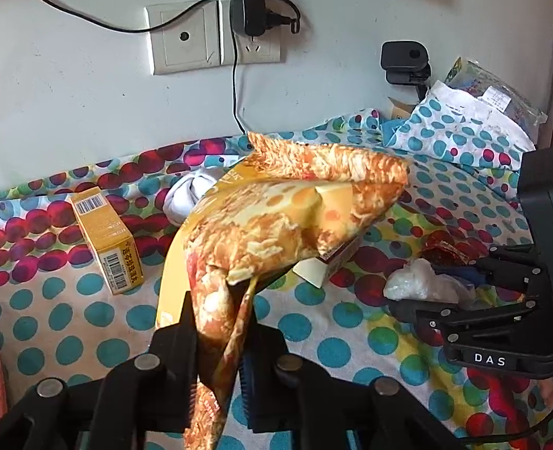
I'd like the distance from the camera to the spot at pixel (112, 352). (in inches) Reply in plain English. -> The spot at pixel (112, 352) has a depth from the camera of 7.4 inches.
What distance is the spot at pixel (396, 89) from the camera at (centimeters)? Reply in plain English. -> Relative to the camera, the spot at pixel (396, 89) sits at a depth of 52.9 centimeters.
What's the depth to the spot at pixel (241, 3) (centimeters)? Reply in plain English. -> The camera is separated from the spot at pixel (241, 3) by 27.9 centimeters.
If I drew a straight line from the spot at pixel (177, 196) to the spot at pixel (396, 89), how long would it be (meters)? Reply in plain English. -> The distance separating the spot at pixel (177, 196) and the spot at pixel (396, 89) is roughly 0.470 meters.
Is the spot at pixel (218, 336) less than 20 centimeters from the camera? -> Yes
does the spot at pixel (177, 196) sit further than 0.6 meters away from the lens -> No
